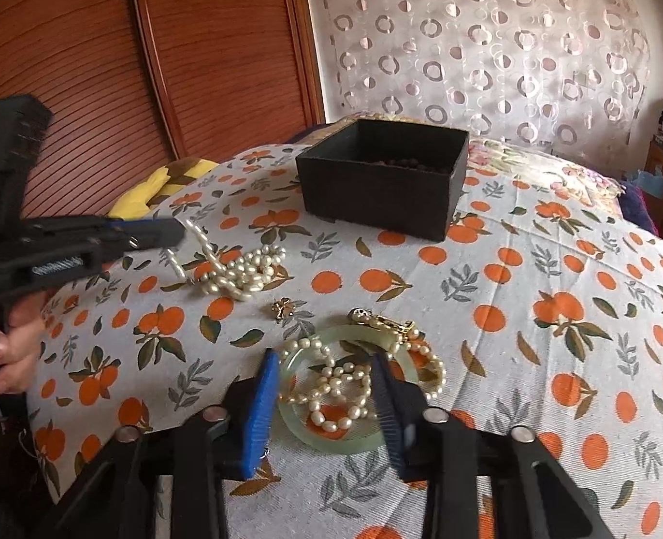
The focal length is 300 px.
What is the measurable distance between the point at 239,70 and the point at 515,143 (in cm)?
174.8

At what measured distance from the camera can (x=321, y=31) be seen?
174.0cm

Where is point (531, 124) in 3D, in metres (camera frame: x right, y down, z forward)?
(1.319, -0.970, 1.463)

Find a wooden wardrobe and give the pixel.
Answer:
(133, 55)

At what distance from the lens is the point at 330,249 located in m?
0.229

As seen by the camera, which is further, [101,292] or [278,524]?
[101,292]

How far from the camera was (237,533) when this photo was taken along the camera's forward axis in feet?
0.293

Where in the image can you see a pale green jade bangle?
(341,442)

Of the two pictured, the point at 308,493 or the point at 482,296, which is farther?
the point at 482,296

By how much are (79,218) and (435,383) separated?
0.823 feet

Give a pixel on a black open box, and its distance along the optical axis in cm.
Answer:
[384, 176], 20.5 cm

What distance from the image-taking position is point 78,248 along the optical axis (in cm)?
10.5

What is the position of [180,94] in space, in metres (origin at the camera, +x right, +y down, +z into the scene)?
(-0.469, -0.558, 0.733)

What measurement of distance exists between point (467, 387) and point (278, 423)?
0.323 feet

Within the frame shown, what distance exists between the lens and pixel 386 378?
9.8cm

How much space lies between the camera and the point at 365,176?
214 millimetres

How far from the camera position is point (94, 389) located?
152 mm

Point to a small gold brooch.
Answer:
(284, 309)

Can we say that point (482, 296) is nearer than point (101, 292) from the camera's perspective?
Yes

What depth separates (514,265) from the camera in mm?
191

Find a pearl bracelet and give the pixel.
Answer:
[341, 384]

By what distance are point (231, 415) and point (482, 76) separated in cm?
214.7
